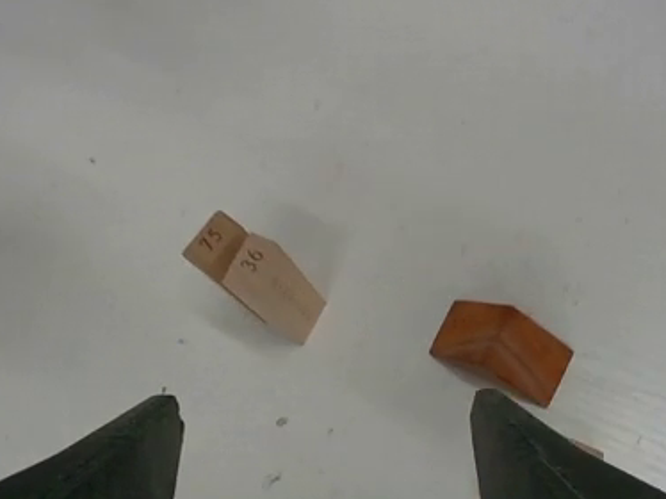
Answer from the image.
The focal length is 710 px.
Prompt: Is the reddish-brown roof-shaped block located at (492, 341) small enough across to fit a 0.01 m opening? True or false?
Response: False.

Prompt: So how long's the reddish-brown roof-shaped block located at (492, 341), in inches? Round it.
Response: close to 2 in

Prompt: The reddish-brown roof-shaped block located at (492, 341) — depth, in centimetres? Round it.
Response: The reddish-brown roof-shaped block located at (492, 341) sits about 30 cm away.

